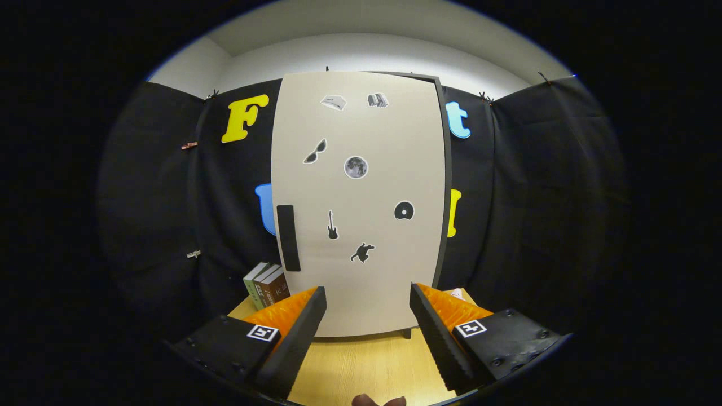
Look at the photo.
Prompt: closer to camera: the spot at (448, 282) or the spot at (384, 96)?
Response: the spot at (384, 96)

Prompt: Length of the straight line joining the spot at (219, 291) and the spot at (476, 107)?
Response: around 1978 mm

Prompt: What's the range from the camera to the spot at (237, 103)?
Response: around 692 mm

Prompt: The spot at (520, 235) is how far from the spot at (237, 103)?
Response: around 1805 mm

